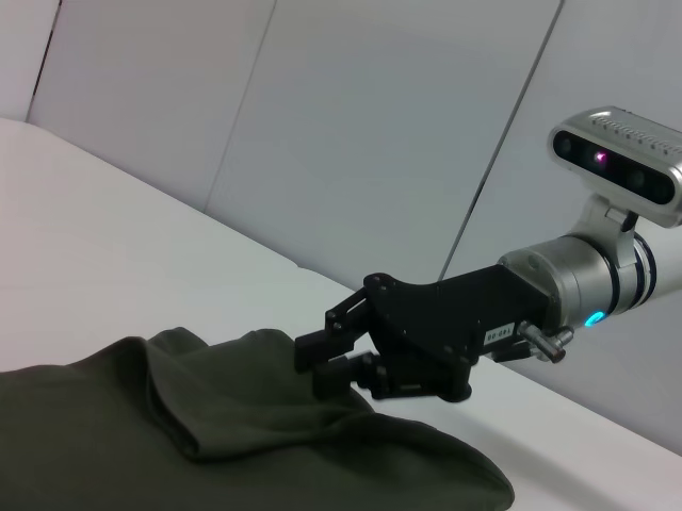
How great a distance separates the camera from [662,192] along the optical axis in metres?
0.36

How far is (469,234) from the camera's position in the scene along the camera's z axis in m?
0.83

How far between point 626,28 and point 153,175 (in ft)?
2.28

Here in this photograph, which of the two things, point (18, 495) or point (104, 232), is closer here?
point (18, 495)

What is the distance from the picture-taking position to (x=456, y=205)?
83.6 cm

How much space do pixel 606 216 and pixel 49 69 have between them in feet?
3.27

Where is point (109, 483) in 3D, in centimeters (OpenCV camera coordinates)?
(-10.6, 10.6, 30.9)

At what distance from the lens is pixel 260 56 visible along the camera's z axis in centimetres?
94.9

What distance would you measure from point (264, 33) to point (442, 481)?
0.73 meters

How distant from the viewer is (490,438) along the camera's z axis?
0.55m

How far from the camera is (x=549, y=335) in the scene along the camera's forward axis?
39.9 centimetres

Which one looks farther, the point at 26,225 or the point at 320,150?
the point at 320,150

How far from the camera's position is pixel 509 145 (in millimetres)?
809

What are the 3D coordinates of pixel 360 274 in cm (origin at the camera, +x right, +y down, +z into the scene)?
(3.7, 2.0, 89.0)

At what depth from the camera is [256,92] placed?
953 millimetres

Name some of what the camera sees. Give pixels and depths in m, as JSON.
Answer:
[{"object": "grey panelled wall", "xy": [352, 139], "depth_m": 0.892}]

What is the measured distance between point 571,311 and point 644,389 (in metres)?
0.43

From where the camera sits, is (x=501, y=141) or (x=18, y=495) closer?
(x=18, y=495)
